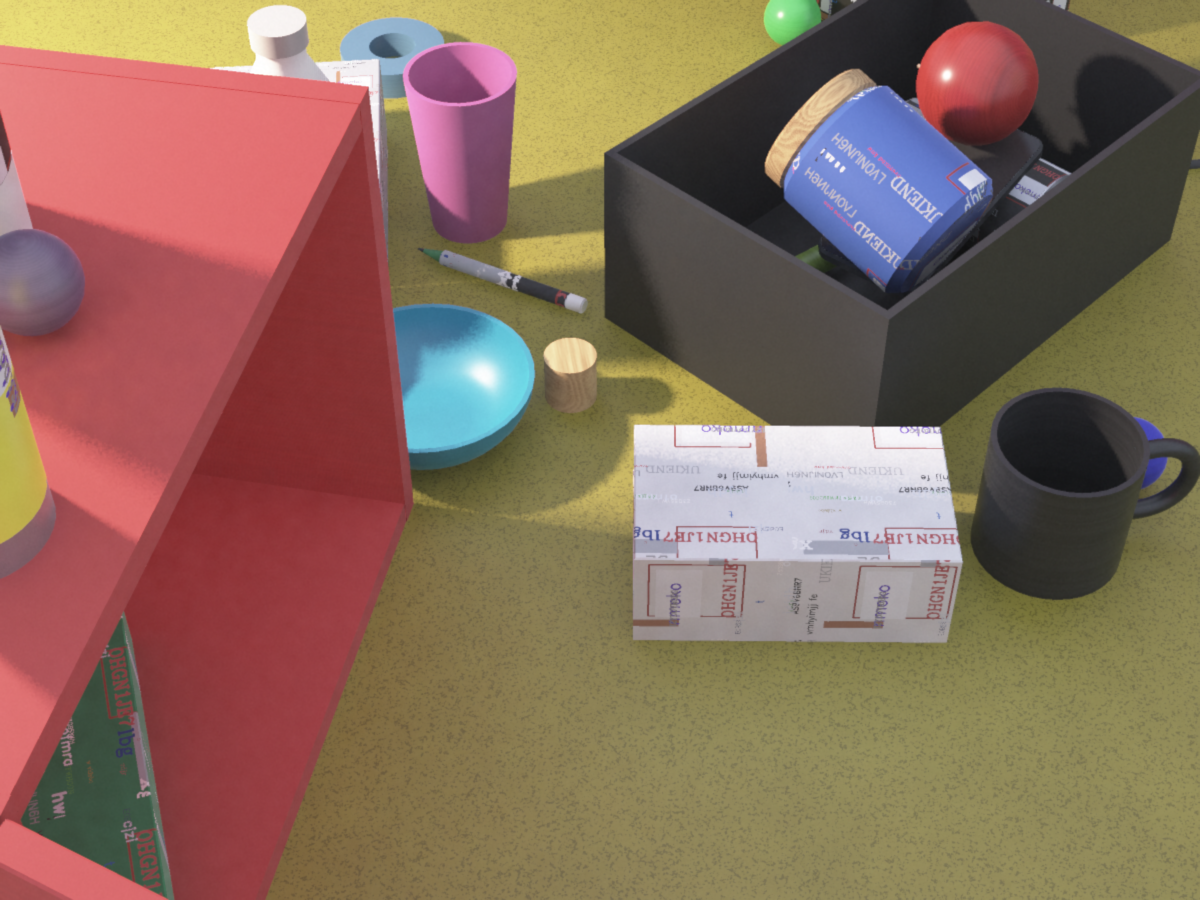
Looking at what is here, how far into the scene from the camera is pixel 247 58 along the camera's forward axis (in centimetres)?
131.6

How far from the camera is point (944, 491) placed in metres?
0.929

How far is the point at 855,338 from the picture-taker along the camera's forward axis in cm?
95.9

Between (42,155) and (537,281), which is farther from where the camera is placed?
(537,281)

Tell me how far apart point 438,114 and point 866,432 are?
1.067 feet

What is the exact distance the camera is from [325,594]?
0.947 m

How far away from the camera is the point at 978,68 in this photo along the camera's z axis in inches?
41.71

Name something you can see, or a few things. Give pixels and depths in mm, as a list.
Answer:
- pen (508, 279): 1130 mm
- ball (790, 18): 1294 mm

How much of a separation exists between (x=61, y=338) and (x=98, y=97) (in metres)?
0.160

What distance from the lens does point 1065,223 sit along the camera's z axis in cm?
103.4

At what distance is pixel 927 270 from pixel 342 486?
0.344 m

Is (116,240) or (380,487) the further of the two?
(380,487)

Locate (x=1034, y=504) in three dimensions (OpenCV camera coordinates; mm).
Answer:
(213, 27, 919)

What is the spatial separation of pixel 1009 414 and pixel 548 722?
283mm

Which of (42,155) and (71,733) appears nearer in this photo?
(42,155)

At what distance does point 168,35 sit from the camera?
4.388ft

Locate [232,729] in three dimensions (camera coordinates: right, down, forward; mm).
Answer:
(-174, 133, 887)

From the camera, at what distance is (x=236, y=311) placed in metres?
0.715
